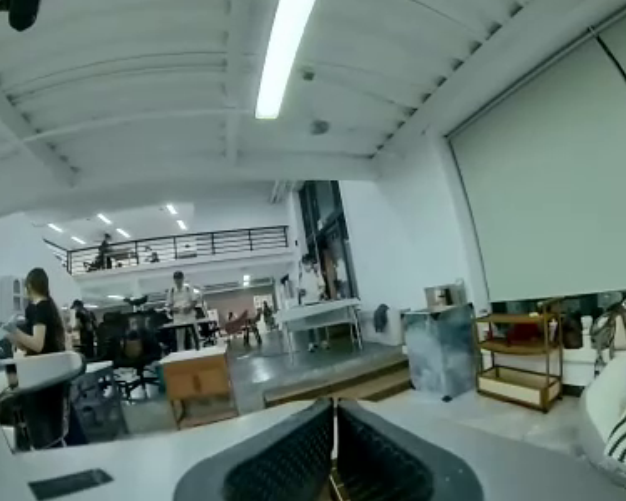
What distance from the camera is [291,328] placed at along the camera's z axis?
3.61 m

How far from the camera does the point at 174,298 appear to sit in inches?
169.79

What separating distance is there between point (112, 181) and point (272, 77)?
2259 mm

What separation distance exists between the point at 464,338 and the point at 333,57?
262.8 cm

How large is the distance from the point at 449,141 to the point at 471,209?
82.7cm

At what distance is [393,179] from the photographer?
3.17 m

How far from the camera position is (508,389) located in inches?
56.66

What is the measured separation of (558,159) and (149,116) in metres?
3.35

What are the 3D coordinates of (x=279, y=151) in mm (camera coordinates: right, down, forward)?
(-420, -1230, 3042)

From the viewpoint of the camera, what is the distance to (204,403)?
2.28m

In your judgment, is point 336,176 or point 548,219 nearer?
point 548,219

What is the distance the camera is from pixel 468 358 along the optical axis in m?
1.88

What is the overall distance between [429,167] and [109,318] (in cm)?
446.8

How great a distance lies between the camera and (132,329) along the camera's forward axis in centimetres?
286.9

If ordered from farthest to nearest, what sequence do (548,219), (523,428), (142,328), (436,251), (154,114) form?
(142,328) > (436,251) > (154,114) > (548,219) > (523,428)

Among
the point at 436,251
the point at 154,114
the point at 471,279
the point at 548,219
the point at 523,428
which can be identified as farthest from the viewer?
the point at 436,251

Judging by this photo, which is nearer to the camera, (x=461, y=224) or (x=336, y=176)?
(x=461, y=224)

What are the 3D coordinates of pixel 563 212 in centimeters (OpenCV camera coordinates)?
(193.4, -34.4, 143.2)

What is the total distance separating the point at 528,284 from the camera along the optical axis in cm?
175.3

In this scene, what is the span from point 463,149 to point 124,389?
190.69 inches

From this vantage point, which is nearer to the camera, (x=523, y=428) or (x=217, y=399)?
(x=523, y=428)

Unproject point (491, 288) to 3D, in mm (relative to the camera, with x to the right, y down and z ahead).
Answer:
(1761, 346, 2117)

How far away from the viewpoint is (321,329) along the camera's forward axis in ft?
14.03
